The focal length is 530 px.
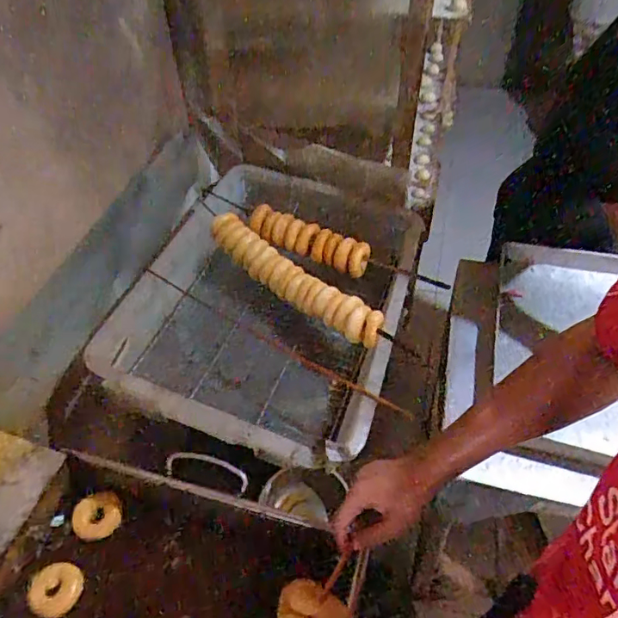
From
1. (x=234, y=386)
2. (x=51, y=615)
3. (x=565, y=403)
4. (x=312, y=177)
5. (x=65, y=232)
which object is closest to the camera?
(x=565, y=403)

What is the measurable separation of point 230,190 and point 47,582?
79.9 centimetres

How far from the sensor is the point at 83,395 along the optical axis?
0.832 metres

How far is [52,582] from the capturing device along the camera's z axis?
2.427ft

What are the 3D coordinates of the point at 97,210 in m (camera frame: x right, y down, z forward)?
(-0.372, -0.173, 0.926)

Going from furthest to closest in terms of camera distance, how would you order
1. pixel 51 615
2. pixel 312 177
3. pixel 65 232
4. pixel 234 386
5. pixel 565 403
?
pixel 312 177 → pixel 234 386 → pixel 65 232 → pixel 51 615 → pixel 565 403

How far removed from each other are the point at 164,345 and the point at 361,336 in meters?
0.377

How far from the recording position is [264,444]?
0.834 meters

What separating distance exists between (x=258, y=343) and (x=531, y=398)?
53.9 cm

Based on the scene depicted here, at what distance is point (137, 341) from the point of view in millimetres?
1003

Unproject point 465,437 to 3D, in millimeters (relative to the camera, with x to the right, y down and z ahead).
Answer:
(182, 150, 613)

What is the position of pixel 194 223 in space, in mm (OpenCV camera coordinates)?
(-226, -169, 1041)

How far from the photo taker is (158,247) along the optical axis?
1042 mm

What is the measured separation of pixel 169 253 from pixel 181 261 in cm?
3.8

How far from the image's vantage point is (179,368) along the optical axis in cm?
99.2

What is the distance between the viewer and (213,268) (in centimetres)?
105.5

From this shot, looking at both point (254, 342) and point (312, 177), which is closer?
point (254, 342)

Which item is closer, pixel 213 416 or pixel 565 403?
pixel 565 403

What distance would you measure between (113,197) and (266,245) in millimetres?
311

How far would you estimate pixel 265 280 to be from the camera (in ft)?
3.443

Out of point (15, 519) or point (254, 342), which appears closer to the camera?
point (15, 519)

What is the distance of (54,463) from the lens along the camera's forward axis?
0.775 metres

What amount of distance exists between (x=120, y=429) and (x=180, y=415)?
3.68 inches
